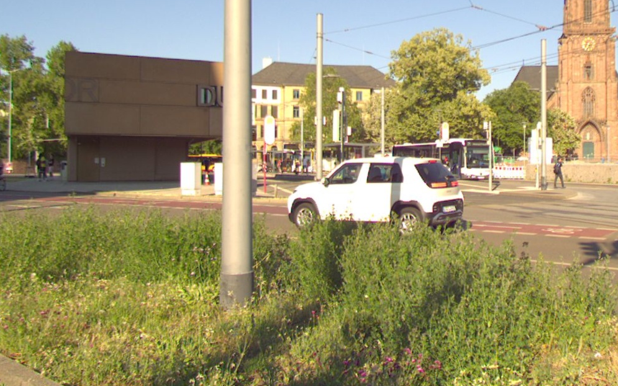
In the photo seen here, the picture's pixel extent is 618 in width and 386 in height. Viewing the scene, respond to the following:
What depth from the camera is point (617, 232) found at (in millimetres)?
12583

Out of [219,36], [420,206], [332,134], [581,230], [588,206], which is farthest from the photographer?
[332,134]

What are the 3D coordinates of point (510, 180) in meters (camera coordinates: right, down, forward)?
(17.44, -1.01, 52.05)

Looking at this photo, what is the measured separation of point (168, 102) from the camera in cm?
3973

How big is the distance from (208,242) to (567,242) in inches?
273

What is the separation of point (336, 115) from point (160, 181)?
19.0 m

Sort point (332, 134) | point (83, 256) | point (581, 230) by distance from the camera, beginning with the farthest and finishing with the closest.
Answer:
point (332, 134) > point (581, 230) > point (83, 256)

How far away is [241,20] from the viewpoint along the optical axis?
5849mm

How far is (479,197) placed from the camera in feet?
39.0

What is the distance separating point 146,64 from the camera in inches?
1547

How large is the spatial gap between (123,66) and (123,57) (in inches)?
20.3

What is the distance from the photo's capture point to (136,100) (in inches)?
1545

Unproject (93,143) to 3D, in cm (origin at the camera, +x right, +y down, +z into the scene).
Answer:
(-1356, -322, 4214)

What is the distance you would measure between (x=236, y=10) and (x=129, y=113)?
1375 inches

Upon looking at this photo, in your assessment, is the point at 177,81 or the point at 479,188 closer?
the point at 479,188

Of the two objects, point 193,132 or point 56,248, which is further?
point 193,132

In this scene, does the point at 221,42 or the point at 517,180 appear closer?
the point at 221,42

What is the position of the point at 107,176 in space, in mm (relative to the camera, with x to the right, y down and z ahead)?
(-12722, -1132, 42335)

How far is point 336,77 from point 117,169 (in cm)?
2240

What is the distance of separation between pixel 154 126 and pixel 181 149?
4.60m

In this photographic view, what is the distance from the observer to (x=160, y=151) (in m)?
43.6

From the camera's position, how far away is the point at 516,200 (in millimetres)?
25368

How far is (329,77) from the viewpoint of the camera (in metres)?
24.8
